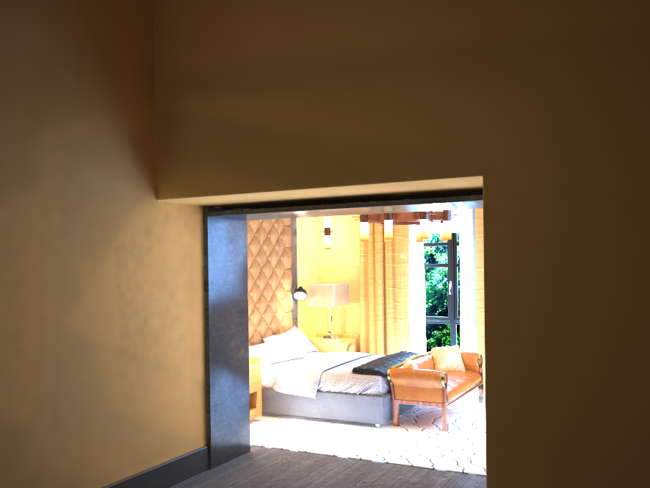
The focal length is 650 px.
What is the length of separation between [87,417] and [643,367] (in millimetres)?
3433

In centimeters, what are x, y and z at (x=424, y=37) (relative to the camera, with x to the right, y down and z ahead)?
(61, -126, 403)

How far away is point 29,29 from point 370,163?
223 cm

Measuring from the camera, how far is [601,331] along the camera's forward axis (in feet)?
11.5

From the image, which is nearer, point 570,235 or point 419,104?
point 570,235

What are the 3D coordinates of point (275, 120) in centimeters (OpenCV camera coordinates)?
(-34, -85, 451)

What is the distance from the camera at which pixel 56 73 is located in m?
4.21

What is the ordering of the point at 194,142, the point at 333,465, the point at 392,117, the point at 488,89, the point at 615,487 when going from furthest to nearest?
the point at 333,465, the point at 194,142, the point at 392,117, the point at 488,89, the point at 615,487

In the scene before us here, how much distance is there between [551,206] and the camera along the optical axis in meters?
3.65

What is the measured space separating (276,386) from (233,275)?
1.85 metres

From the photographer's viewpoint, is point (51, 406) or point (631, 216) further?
point (51, 406)

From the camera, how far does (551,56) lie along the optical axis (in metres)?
3.68

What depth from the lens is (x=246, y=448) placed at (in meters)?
5.84

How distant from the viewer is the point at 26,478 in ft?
12.7

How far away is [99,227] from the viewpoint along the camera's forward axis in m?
4.47

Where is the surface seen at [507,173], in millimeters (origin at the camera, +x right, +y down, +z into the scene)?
(1056, -406, 3773)

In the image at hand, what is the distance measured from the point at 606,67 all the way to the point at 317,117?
1.78 m

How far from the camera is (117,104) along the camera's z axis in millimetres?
4668

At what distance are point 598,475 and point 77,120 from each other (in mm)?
3842

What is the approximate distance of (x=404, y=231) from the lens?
899 centimetres

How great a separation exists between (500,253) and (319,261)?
6.10m

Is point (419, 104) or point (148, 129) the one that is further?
point (148, 129)

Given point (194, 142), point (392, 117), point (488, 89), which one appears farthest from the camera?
point (194, 142)
